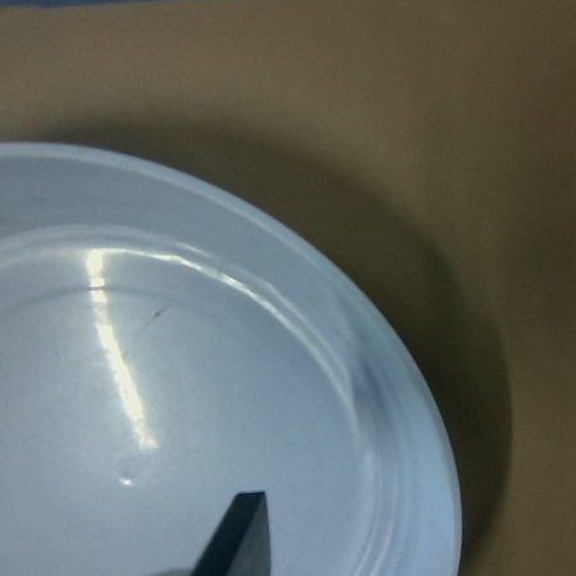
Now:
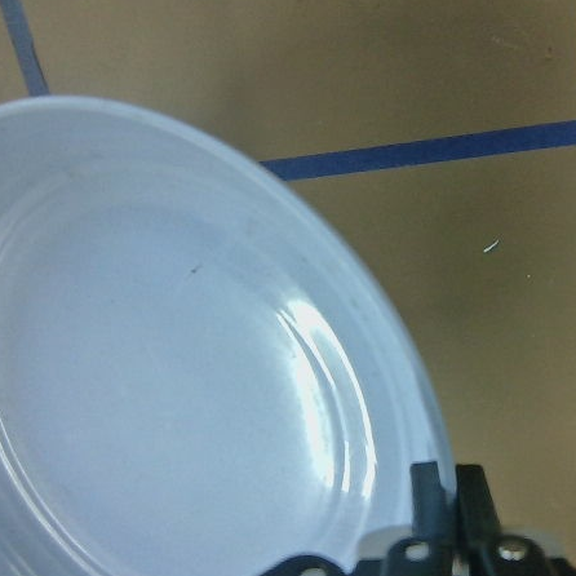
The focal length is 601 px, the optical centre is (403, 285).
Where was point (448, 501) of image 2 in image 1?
on the gripper
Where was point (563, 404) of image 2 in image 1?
out of view
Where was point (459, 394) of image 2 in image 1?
[539, 408]
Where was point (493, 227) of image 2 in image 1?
out of view
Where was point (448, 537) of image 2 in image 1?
on the gripper
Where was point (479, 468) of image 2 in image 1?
on the gripper
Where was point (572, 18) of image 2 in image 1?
out of view
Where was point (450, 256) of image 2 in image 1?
[558, 157]
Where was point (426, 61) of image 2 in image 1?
out of view
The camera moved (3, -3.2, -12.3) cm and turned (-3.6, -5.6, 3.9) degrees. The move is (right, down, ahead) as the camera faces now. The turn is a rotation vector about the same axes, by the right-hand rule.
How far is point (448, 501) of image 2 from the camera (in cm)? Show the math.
Same point in image 1: it moves with the camera, so can't triangulate
Estimated depth: about 14.0 cm
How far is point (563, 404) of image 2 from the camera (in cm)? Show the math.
Same point in image 1: out of view, so can't triangulate
Estimated depth: about 28.9 cm
